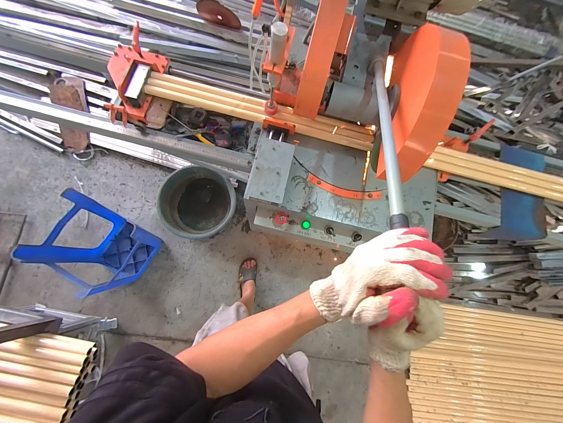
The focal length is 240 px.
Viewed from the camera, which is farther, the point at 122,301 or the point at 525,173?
the point at 122,301

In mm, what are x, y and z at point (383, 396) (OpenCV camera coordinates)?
(136, 247, 326)

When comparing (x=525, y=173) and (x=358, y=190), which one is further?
(x=525, y=173)

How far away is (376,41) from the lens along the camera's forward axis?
0.723 meters

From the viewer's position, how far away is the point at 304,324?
1.076ft

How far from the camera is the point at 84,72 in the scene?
170.2 cm

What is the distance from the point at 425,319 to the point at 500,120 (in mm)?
1903

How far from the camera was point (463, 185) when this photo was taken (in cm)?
145.9

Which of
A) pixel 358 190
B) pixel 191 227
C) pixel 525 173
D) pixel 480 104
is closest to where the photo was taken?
pixel 358 190

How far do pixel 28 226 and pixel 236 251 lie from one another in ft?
3.875

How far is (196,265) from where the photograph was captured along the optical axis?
1395 millimetres

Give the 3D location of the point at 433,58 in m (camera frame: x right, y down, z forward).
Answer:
(0.313, -0.315, 0.502)

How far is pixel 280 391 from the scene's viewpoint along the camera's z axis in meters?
0.369

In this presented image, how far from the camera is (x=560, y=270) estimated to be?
1.431 metres

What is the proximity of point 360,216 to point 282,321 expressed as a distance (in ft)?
1.766

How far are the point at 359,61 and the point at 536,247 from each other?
1.646 m

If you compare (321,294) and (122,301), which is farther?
(122,301)

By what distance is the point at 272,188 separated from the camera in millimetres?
747

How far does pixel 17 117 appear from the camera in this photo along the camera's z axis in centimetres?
144.3

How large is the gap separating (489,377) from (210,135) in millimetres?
1995

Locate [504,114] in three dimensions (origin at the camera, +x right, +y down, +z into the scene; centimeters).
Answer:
(142.9, -62.2, 156.7)

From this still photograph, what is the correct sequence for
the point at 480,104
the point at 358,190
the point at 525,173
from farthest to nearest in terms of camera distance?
1. the point at 480,104
2. the point at 525,173
3. the point at 358,190

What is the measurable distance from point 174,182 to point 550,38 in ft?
8.904
